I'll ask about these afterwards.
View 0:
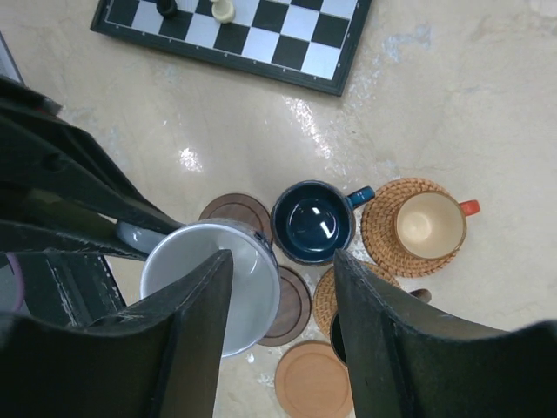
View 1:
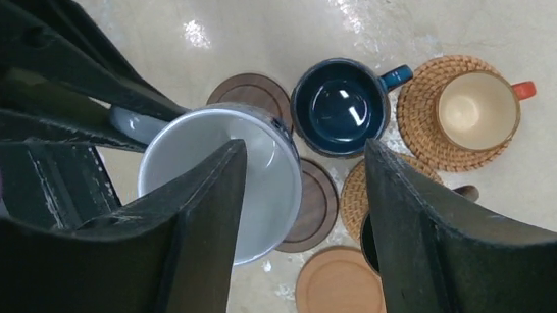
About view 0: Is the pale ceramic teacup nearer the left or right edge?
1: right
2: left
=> 1
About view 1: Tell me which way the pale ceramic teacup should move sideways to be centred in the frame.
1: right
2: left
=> 2
